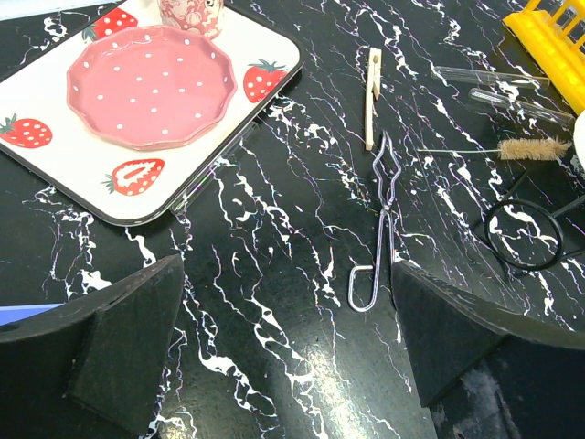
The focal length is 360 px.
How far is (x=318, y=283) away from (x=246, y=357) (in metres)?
0.101

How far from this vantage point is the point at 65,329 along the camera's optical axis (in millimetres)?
72

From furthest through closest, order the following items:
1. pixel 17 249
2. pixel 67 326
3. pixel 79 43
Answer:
pixel 79 43 → pixel 17 249 → pixel 67 326

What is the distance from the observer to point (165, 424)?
0.982ft

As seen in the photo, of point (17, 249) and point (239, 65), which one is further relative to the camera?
point (239, 65)

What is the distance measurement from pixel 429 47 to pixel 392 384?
49.3cm

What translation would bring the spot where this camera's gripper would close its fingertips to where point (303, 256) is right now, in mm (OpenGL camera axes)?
(13, -16, -230)

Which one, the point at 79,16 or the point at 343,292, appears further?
the point at 79,16

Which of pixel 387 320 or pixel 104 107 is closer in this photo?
pixel 387 320

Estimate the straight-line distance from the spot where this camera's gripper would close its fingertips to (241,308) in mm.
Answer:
215

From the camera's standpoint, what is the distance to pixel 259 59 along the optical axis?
490 mm

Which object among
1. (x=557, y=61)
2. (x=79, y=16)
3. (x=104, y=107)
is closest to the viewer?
(x=104, y=107)

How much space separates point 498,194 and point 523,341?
1.431 ft

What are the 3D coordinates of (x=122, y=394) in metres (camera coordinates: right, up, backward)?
(-0.046, -0.046, -0.095)

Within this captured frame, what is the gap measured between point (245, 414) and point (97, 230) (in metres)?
0.234

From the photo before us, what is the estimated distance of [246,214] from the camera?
0.393 metres

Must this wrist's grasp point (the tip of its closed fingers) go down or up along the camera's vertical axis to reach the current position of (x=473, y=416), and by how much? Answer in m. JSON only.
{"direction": "down", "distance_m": 0.027}

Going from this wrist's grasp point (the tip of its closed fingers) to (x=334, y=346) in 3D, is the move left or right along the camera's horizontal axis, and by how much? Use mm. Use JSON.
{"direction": "right", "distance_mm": 41}

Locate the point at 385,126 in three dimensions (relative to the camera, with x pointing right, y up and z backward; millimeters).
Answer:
(121, 127, -471)

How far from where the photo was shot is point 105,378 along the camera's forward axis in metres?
0.085

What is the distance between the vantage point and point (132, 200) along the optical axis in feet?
1.233

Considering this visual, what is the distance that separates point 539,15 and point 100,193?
70.9cm

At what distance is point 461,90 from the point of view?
1.699ft

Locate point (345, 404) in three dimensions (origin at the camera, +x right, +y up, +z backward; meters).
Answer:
(0.047, -0.165, -0.322)

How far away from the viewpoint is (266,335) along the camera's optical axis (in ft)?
1.117

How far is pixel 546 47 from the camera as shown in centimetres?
55.0

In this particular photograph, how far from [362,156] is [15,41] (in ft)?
1.560
